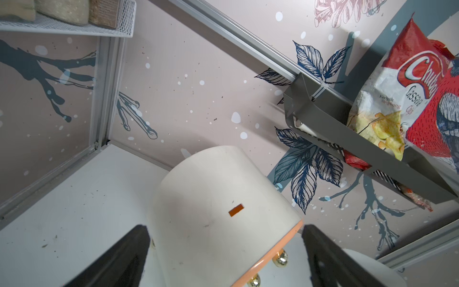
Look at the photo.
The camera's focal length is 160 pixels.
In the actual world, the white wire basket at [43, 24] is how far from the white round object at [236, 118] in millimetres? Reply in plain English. Going straight from the white wire basket at [43, 24] to the white round object at [236, 118] covers 391 mm.
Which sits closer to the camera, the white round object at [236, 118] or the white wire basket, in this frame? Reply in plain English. In the depth comparison of the white round object at [236, 118] and the white wire basket, the closer one is the white wire basket.
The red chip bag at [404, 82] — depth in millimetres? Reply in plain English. Along the camera's viewing axis, the red chip bag at [404, 82] is 283 mm out.
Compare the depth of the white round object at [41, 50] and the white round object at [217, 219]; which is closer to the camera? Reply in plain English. Between the white round object at [41, 50] and the white round object at [217, 219], the one closer to the camera is the white round object at [217, 219].
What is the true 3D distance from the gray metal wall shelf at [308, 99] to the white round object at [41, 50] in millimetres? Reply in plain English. distance from the gray metal wall shelf at [308, 99] to the white round object at [41, 50] is roughly 457 mm
